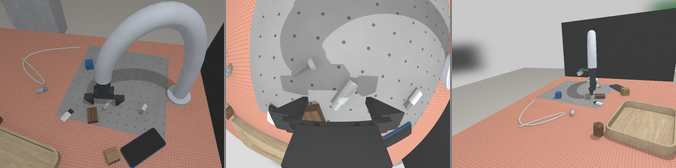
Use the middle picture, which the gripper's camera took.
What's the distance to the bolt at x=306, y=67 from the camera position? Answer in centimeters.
11.1cm.
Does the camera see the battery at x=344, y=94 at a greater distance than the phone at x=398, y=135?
No.
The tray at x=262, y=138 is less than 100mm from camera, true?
No.
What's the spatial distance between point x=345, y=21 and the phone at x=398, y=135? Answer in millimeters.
262mm.
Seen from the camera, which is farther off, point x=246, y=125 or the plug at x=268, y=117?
Point x=246, y=125.
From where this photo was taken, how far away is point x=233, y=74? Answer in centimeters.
12.3cm.
